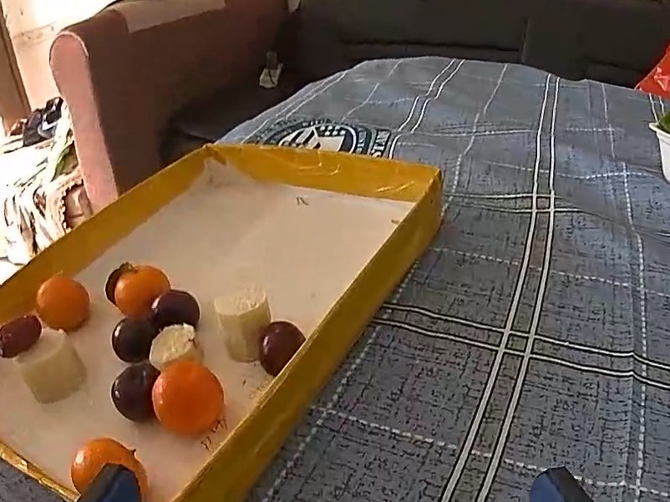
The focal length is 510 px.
Compared to the tray @ (325,230), does the orange @ (185,396) lie to the left or the right in this wrist-camera image?
left
Which is it in the photo: is the orange @ (185,396) up or down from the tray @ (325,230)?
down
Compared with the tray @ (325,230), is the dark purple fruit @ (130,392) on the right or the left in the picture?
left
